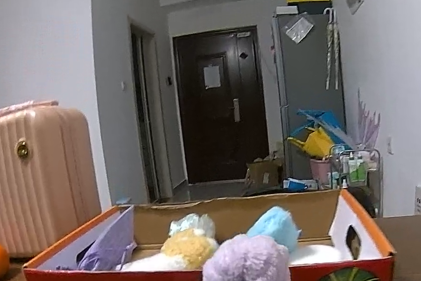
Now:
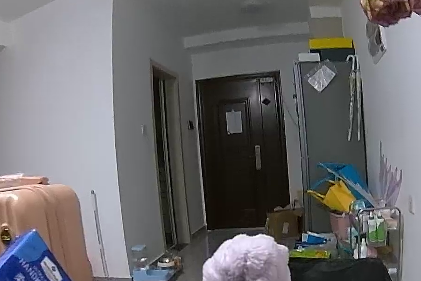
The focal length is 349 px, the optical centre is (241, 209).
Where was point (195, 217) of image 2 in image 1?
[176, 172]
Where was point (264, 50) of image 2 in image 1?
[241, 6]
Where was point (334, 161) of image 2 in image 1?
[313, 108]
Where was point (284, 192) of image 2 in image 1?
[263, 143]
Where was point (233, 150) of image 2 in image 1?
[211, 104]
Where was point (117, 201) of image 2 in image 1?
[100, 156]
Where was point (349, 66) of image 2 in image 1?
[326, 18]
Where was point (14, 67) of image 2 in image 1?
out of view
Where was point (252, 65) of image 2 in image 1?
[229, 20]
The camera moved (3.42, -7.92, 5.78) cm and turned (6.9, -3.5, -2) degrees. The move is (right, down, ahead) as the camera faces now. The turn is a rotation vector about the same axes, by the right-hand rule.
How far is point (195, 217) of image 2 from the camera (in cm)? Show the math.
Same point in image 1: (176, 172)
Lens distortion: small
Corrected for the turn = (176, 172) rotated by (-6.9, 3.5, 2) degrees = (199, 212)
Parallax in y = 212 - 217 = -5 px, too small to triangulate
Depth by eye ~ 450.6 cm
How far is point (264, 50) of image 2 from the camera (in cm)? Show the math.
Same point in image 1: (241, 6)
Lens distortion: too large to triangulate
Depth by eye ~ 433.1 cm
